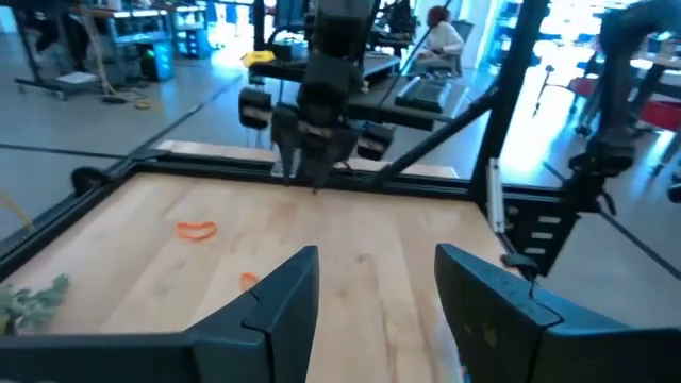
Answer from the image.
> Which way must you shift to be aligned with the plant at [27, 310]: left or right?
Left
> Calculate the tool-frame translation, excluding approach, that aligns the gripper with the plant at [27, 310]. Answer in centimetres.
Left 34.1 centimetres / down 17.9 centimetres
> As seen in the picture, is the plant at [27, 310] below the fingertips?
Yes
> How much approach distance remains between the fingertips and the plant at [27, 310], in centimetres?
19.6 centimetres
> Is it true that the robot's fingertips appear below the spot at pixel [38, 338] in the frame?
No
